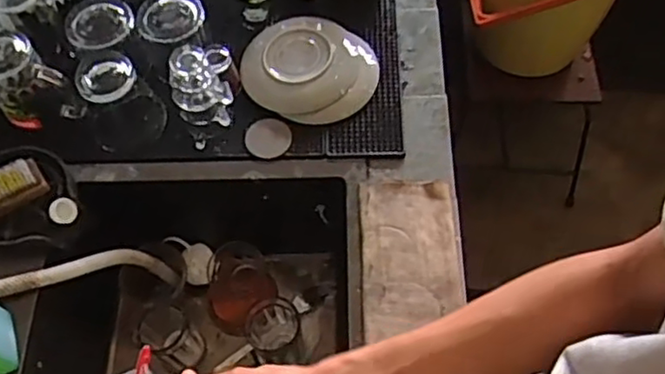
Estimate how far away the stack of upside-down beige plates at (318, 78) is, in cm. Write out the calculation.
Edge pixels: (239, 71), (379, 71)
Actual size ≈ 18.4 cm
Apparent size = 379 - 239 = 140 px
Focal length ≈ 650 px
Depth = focal length · actual size / apparent size = 650 · 18.4 / 140 = 85.4 cm
